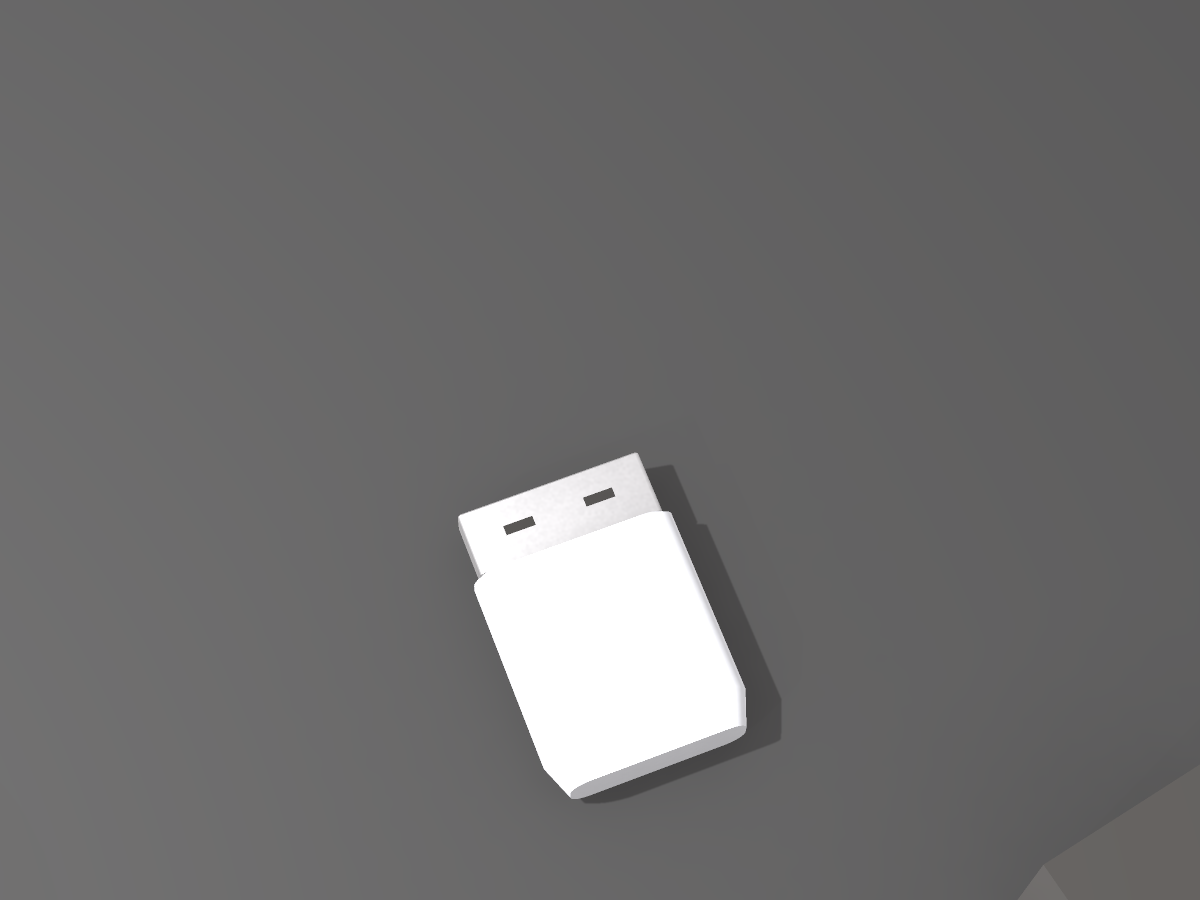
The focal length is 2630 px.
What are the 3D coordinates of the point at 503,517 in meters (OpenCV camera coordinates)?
(-0.016, 0.011, 0.434)

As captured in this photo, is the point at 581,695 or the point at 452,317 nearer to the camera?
the point at 581,695

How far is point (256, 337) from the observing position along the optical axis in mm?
455

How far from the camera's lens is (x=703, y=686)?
42.2 centimetres

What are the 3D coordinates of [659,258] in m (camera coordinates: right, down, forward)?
(0.010, -0.034, 0.462)

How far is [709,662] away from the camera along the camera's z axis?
1.388 ft

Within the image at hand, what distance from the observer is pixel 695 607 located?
0.427 metres

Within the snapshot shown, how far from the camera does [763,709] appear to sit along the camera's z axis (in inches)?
16.99

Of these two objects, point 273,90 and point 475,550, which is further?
point 273,90

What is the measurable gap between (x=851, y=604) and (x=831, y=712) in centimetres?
1.9

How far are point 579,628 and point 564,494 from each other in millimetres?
24

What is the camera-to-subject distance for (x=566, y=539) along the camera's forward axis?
0.433 m

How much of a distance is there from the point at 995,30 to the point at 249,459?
15.7 centimetres

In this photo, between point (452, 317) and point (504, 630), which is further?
point (452, 317)

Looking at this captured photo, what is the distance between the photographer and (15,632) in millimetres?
435

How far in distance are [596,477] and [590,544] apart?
13 millimetres

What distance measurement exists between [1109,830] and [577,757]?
0.283 feet

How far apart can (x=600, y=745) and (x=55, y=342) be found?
0.121 meters

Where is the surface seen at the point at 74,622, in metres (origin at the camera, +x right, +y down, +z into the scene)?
(-0.087, 0.029, 0.436)

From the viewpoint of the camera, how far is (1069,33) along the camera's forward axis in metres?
0.480

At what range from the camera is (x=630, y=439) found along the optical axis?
0.449m
